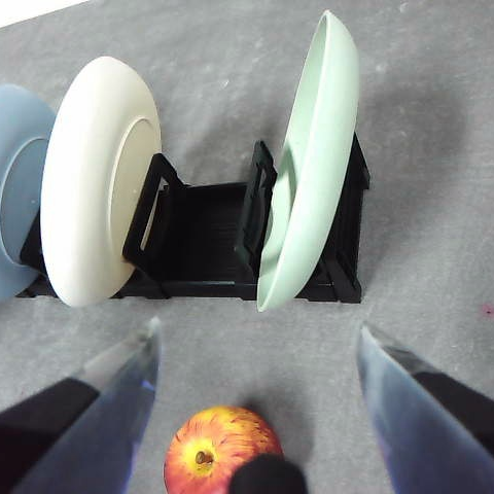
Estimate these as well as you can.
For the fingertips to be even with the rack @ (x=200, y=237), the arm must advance 12.0 inches.
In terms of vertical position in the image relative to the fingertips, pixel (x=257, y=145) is further up.
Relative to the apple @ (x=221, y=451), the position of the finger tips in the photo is higher.
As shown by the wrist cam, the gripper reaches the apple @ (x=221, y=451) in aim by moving down.
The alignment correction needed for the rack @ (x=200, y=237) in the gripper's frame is 2.3 inches to the left and 3.2 inches down.
